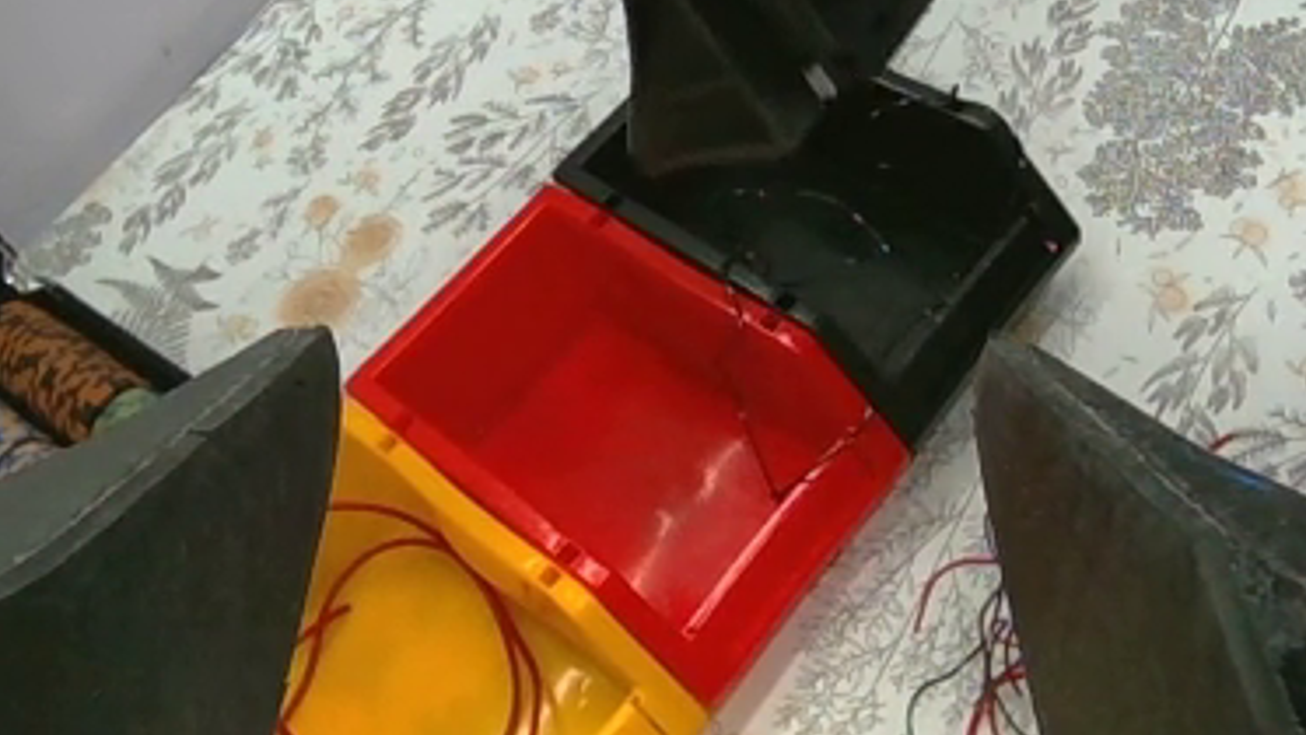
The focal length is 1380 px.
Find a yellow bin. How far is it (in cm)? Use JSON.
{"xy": [404, 712], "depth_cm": 53.0}
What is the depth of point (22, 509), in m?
0.092
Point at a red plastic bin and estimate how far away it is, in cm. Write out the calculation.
Location: (653, 425)
Edge pixels: (469, 266), (817, 571)
Apparent size = √((817 - 469)² + (571 - 266)²) = 463 px
True size ≈ 18.1 cm
Depth = focal length × true size / apparent size = 1380 × 18.1 / 463 = 53.9 cm
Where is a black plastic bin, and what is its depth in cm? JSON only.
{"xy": [912, 225], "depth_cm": 61.4}
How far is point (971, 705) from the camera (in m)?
0.489
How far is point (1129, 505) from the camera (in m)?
0.102
